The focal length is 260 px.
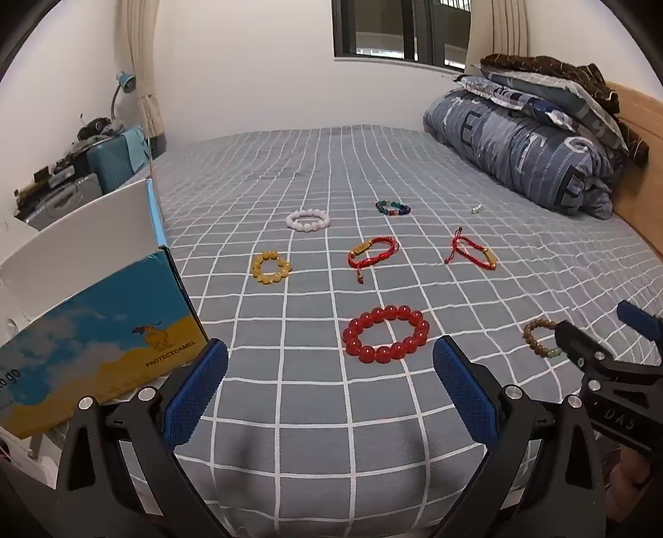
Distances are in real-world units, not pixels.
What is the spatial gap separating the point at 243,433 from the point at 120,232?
0.33 metres

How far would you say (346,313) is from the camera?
248mm

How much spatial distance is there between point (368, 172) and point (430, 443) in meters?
0.70

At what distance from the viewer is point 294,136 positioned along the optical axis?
1.05 metres

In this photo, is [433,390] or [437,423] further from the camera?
[433,390]

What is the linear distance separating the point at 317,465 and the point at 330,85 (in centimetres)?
134.8

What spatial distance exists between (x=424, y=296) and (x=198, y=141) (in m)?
1.39

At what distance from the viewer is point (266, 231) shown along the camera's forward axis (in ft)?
1.26

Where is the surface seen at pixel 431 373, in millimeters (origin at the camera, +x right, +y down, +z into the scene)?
(82, 82, 182)

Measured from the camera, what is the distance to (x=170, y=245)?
359 mm

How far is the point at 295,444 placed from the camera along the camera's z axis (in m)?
0.14

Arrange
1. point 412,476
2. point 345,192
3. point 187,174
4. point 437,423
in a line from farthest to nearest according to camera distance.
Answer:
point 187,174, point 345,192, point 437,423, point 412,476

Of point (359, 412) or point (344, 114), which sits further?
point (344, 114)

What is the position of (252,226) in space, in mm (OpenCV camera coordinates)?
(-129, -77, 409)

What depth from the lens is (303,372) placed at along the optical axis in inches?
7.46

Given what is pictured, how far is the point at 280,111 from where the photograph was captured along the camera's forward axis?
106.9 cm

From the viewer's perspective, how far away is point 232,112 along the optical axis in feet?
3.44
